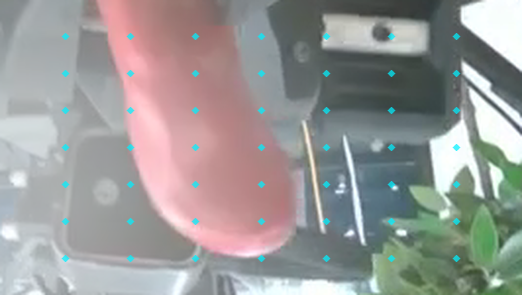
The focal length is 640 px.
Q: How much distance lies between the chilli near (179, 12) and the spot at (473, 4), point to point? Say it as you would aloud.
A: Fifty-three centimetres
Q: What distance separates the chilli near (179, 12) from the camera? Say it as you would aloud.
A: Eleven centimetres
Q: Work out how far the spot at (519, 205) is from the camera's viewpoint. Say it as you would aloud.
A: Forty-five centimetres
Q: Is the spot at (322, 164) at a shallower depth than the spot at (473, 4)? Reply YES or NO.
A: NO
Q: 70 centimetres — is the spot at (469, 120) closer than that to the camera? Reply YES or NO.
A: YES
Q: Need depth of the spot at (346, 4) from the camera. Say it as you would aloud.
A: Twenty centimetres
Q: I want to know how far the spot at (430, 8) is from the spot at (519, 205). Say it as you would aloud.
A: Twenty-eight centimetres
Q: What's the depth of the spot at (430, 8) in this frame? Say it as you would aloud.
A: Twenty-one centimetres
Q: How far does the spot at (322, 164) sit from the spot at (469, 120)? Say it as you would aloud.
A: Three hundred nineteen centimetres
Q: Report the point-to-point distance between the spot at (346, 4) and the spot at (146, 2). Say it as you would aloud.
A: Eleven centimetres
